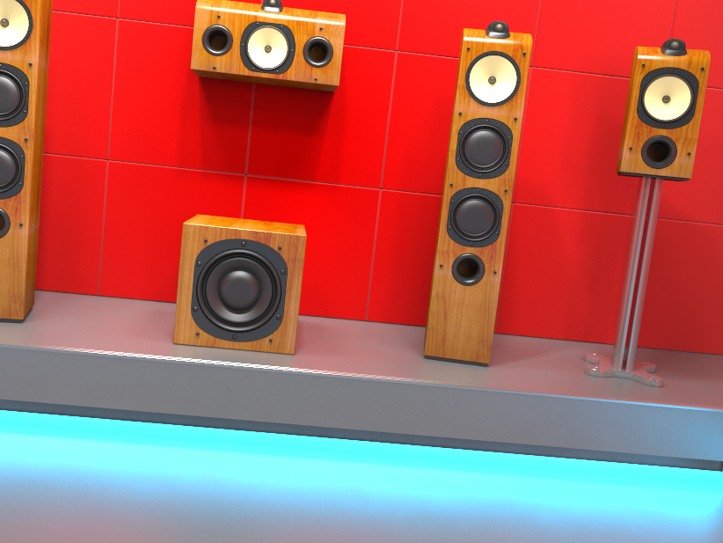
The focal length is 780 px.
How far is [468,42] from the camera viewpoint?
7.65ft

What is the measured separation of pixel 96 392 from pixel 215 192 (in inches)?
38.3

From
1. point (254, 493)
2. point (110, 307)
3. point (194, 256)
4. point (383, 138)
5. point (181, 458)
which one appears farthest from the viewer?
point (383, 138)

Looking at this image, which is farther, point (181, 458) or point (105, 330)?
point (105, 330)

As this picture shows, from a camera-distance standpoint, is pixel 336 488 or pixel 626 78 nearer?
pixel 336 488

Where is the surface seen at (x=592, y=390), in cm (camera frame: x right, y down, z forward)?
(67, 35, 232)

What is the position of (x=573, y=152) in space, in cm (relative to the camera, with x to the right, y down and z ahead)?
(78, -44, 293)

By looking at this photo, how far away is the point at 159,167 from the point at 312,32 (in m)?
0.74

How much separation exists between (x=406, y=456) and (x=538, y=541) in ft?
1.76

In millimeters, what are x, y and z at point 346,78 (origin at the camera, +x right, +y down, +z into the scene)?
(-56, -697, 2812)

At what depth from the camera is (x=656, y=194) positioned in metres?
2.45

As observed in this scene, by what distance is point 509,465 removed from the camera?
7.64 feet

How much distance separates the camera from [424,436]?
94.9 inches

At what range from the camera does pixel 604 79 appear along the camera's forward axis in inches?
114

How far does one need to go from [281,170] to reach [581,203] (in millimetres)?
1132

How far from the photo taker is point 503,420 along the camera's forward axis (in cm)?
221

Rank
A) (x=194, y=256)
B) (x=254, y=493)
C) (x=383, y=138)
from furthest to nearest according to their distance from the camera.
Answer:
1. (x=383, y=138)
2. (x=194, y=256)
3. (x=254, y=493)

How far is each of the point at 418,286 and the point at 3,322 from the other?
1.44 m

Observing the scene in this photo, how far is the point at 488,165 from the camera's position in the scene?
2368mm

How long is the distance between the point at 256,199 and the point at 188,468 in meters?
1.14

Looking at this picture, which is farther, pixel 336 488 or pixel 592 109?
pixel 592 109

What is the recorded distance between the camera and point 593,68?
2891 millimetres

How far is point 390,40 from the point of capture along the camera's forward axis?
111 inches
